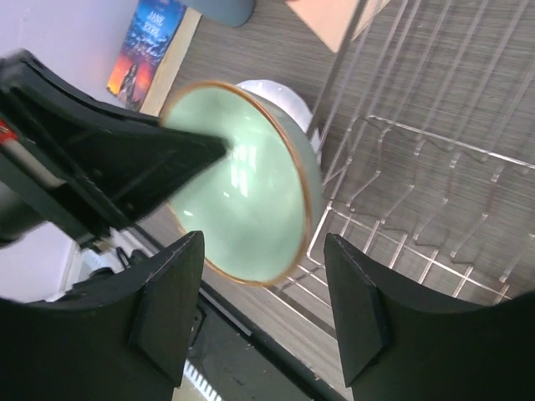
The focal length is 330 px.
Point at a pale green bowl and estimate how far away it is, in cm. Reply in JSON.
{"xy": [255, 204], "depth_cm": 22.0}
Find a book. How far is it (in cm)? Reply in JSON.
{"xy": [156, 20], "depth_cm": 53.9}
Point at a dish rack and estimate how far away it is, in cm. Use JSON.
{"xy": [428, 167], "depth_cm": 33.3}
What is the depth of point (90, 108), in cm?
18.0
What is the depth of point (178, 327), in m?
0.108
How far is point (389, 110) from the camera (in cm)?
35.6
